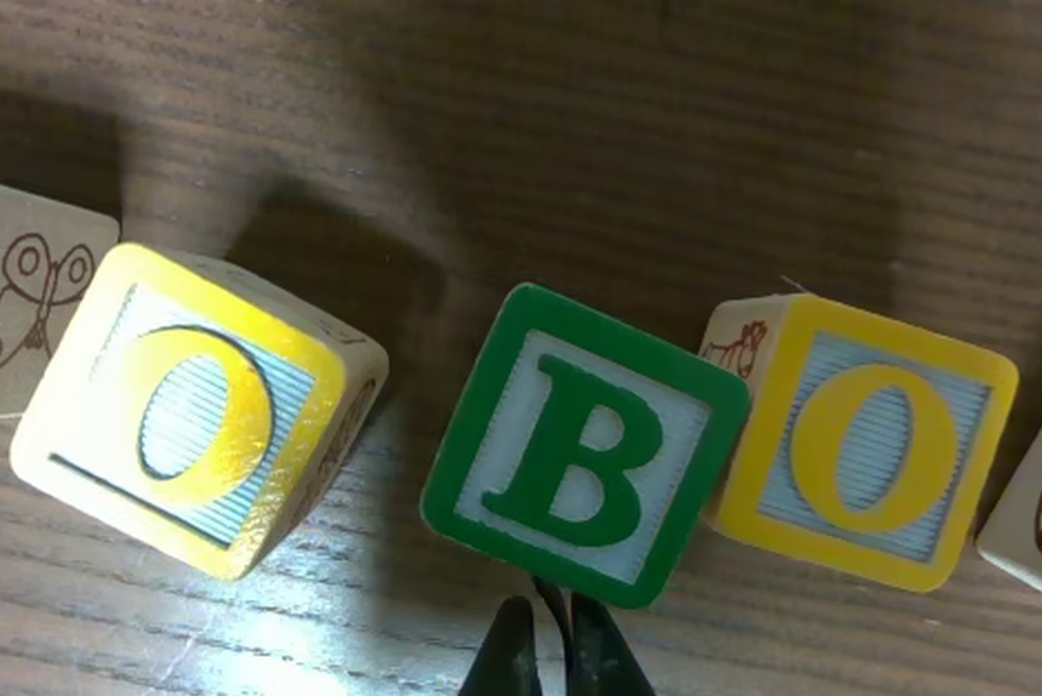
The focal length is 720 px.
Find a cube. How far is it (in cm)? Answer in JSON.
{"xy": [856, 479], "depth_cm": 8.3}
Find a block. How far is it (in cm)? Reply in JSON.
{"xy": [598, 419], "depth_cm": 8.0}
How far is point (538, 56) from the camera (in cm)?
10.7
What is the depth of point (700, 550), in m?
0.115
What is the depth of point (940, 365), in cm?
8.3
